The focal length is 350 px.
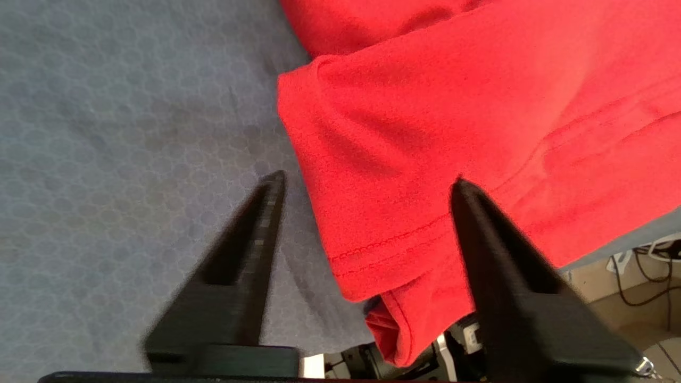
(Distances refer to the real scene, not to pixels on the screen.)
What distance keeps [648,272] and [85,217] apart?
135.5 cm

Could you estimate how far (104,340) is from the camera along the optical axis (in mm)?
152

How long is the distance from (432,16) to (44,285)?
0.642 feet

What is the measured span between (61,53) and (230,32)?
0.194 ft

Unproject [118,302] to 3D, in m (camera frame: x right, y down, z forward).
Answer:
(-0.096, 0.046, 0.148)

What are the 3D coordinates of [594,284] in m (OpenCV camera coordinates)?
(0.725, 0.253, 0.976)

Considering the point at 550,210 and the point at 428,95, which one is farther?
the point at 550,210

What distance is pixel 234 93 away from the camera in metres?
0.14

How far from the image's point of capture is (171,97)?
135 mm

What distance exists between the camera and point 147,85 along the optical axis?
0.432ft

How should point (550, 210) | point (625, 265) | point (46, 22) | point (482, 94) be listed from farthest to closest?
point (625, 265)
point (550, 210)
point (482, 94)
point (46, 22)

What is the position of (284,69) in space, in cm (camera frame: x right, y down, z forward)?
(-2.4, -5.3, 14.5)

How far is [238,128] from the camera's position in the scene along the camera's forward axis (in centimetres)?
14.5

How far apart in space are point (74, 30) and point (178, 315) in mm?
115

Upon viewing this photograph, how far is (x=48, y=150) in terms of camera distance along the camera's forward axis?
0.413ft

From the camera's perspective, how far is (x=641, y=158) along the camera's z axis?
221 mm

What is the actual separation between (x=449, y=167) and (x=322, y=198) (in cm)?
6.0

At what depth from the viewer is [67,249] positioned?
0.447 feet

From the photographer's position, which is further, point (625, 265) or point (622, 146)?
point (625, 265)

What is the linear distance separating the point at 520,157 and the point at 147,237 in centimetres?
17.8

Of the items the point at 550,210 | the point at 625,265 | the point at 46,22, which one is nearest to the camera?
the point at 46,22

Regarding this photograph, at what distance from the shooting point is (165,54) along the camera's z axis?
0.13 m

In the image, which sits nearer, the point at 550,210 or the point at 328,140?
the point at 328,140
